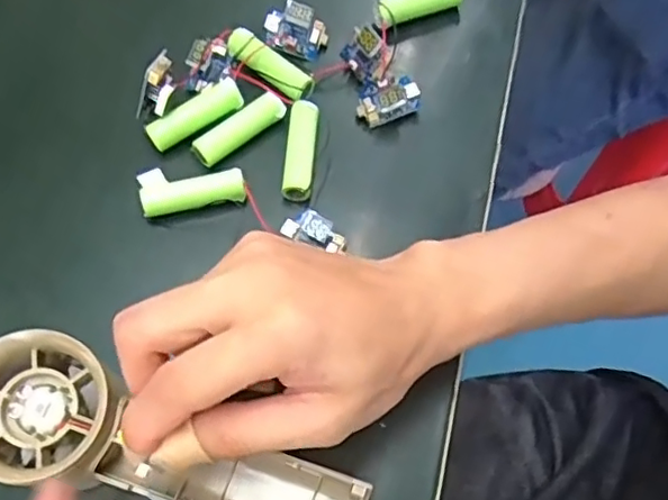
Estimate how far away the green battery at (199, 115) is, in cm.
32.8
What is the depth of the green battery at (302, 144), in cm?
32.4
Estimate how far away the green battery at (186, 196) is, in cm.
32.1
